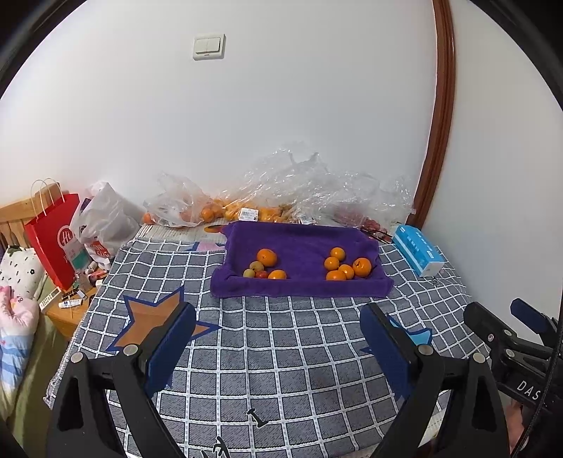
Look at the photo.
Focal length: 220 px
estimated depth of the surface at (x=362, y=198): 0.514 m.
distance camera to the surface at (x=277, y=216): 0.601 m.
farther from viewpoint the surface at (x=363, y=375) vs the surface at (x=209, y=401): The surface at (x=363, y=375).
the surface at (x=363, y=375) distance from the surface at (x=277, y=216): 0.453 m.
the surface at (x=262, y=331) → the surface at (x=418, y=158) length: 0.785 m.
depth to the surface at (x=418, y=158): 0.637 m.
camera proximity the surface at (x=200, y=195) vs the surface at (x=262, y=331): The surface at (x=262, y=331).
distance between the surface at (x=209, y=401) and the surface at (x=362, y=198): 0.534 m.
